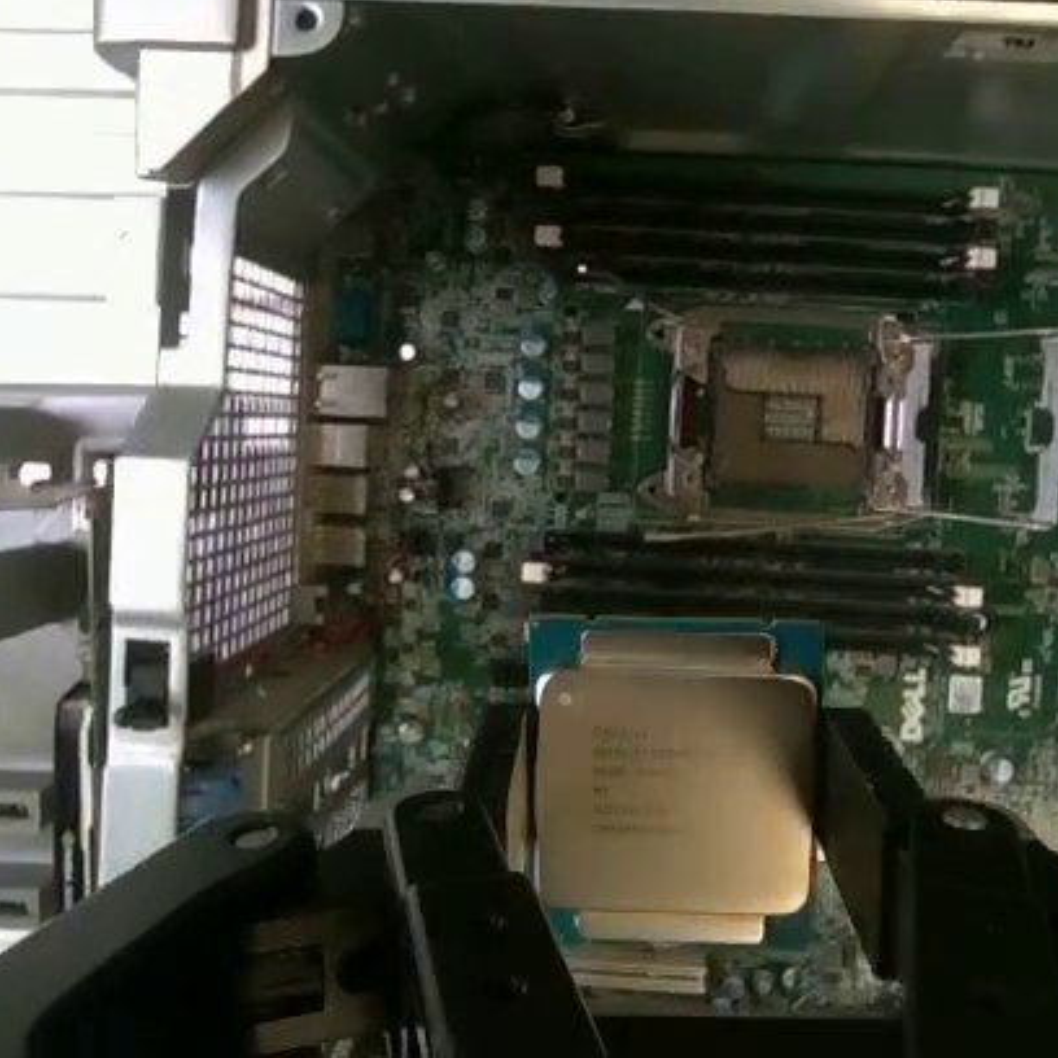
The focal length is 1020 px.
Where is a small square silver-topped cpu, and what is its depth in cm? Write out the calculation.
Position in the image: (675, 779)
Opposite edges: (671, 911), (678, 675)
Apparent size = sqrt((678 - 671)**2 + (911 - 675)**2) = 236 px
Real size ~ 3.1 cm
Distance from the camera = focal length * real size / apparent size = 1020 * 3.1 / 236 = 13.4 cm
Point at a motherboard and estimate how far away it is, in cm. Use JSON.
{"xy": [877, 403], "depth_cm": 36.2}
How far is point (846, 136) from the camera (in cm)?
33.5
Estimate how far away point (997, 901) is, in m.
0.086
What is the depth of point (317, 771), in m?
0.306
